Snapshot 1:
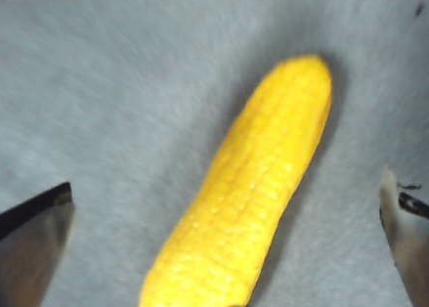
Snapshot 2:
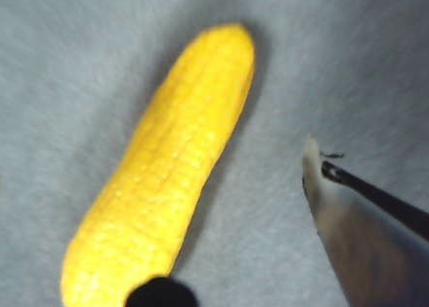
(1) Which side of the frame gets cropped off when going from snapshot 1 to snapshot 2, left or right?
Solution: left
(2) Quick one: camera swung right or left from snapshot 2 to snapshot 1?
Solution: left
